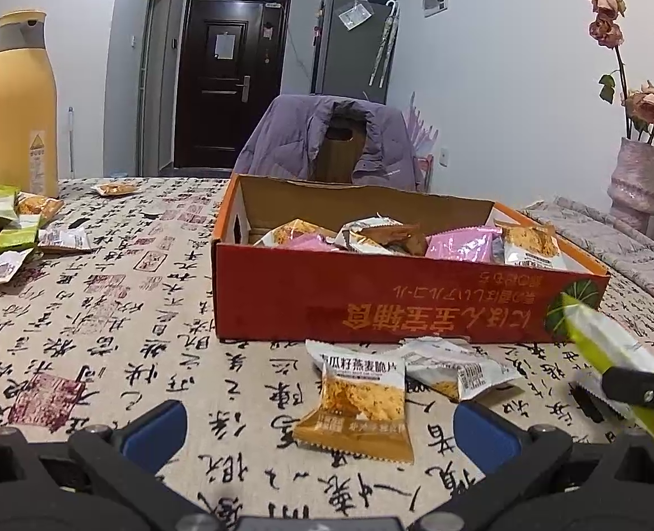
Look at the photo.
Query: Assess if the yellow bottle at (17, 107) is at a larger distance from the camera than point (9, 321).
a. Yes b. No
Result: a. Yes
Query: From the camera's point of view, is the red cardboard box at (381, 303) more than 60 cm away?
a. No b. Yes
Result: a. No
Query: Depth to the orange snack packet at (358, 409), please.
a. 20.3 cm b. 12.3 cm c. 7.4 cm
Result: a. 20.3 cm
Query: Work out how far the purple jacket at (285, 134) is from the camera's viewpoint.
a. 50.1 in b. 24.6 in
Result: a. 50.1 in
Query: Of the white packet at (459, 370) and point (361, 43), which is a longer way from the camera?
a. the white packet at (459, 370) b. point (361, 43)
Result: b. point (361, 43)
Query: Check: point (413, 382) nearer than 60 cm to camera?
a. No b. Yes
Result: b. Yes
